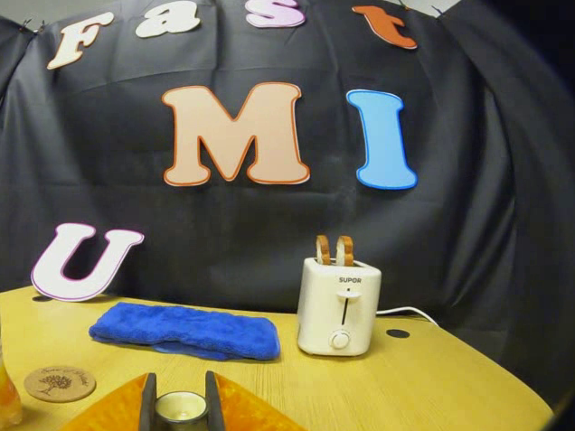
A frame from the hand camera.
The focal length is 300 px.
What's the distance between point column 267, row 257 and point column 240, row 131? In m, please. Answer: approx 0.381 m
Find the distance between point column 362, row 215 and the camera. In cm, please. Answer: Looks like 72.5 cm.
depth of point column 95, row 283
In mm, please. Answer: Somewhere near 629 mm.
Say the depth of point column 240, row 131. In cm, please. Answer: Approximately 74.1 cm.
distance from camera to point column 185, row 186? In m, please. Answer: Maybe 0.733 m.
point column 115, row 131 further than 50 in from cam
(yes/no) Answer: No
